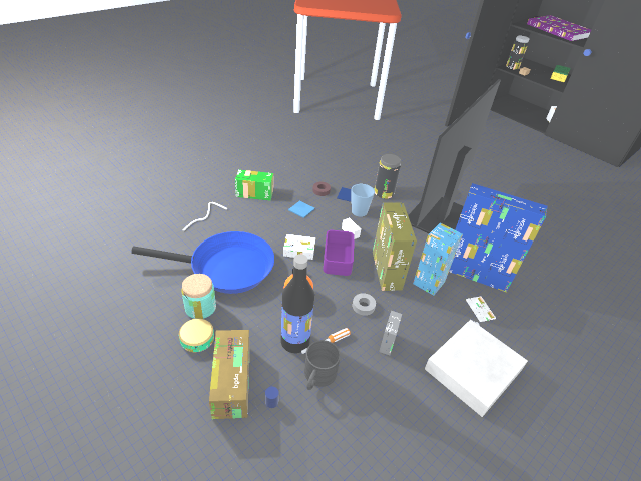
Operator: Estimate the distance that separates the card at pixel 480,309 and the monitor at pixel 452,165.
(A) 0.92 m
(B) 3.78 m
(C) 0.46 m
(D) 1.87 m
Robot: (C)
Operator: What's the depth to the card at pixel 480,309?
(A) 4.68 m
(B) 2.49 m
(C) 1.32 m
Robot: (C)
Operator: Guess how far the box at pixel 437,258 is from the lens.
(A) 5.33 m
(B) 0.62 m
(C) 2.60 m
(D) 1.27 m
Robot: (D)
